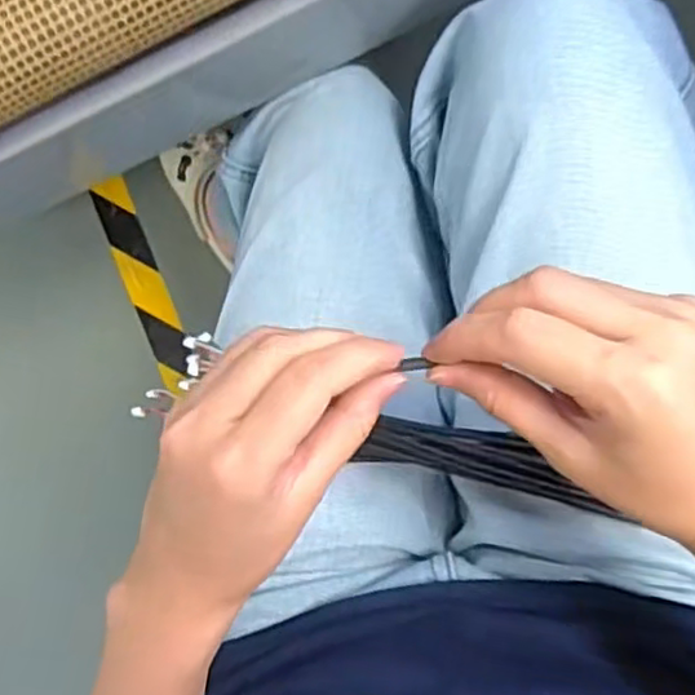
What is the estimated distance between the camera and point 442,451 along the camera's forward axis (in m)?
0.422

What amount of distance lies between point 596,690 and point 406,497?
13.4 centimetres

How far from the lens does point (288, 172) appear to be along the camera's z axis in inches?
19.69

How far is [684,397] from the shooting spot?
0.241m

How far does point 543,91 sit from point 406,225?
118 mm

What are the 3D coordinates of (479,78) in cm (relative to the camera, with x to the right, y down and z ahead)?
(6.8, -14.1, 44.4)

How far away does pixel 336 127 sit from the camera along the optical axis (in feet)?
1.656

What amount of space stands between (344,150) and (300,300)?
0.099m

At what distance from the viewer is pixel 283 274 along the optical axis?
480 mm

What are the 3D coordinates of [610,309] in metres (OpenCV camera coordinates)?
(0.077, -0.011, 0.250)

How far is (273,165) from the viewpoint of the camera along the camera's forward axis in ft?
1.673

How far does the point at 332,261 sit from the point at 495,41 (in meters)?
0.143

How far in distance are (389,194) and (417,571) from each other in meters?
0.223

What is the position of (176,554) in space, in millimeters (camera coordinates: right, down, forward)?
(-59, 71, 275)

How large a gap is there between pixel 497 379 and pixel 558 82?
0.208 metres

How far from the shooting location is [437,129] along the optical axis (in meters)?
0.498

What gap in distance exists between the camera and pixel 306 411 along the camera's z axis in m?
0.255

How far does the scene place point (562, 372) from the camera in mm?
245
